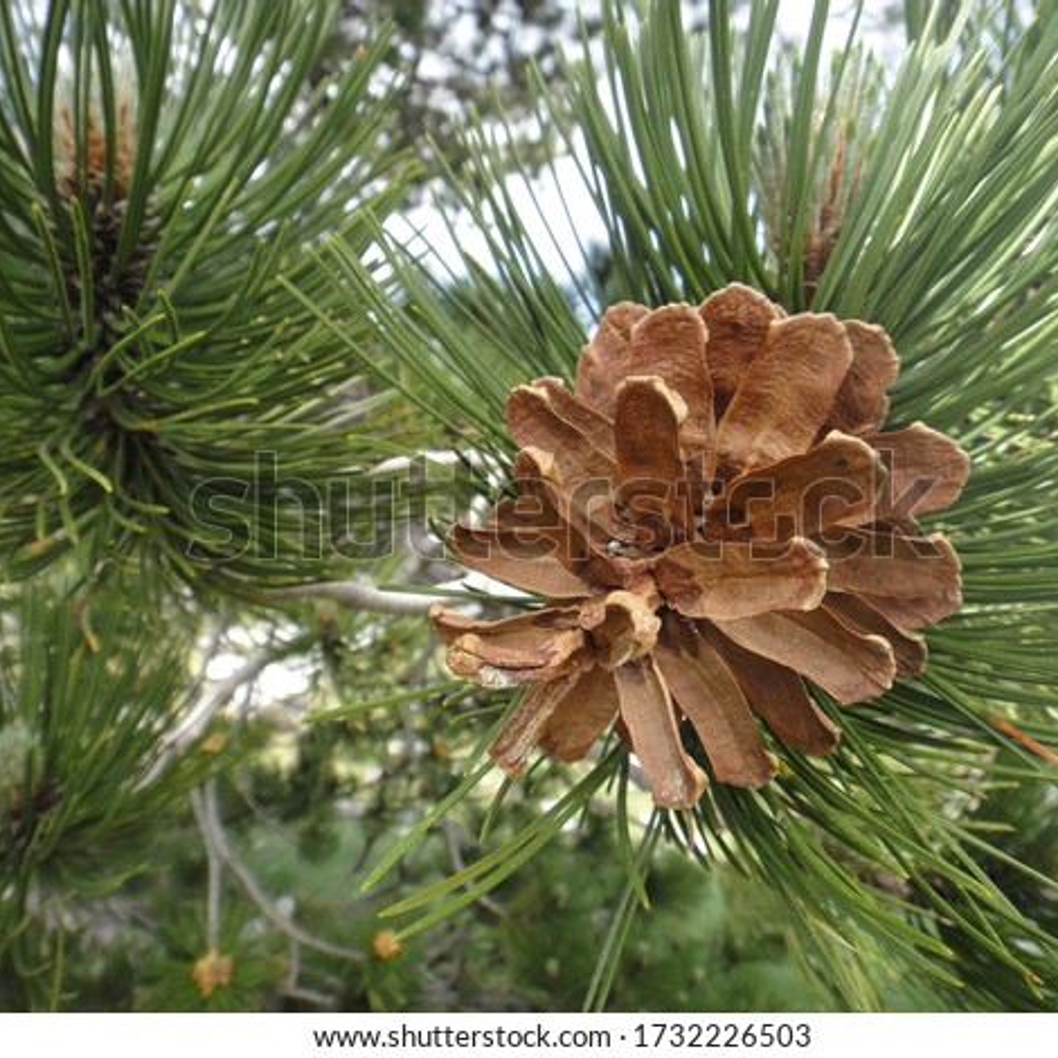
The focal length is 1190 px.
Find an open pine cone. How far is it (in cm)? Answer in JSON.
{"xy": [707, 541], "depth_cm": 14.5}
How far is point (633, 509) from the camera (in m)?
0.147
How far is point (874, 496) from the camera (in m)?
0.138
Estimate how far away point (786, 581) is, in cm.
13.3
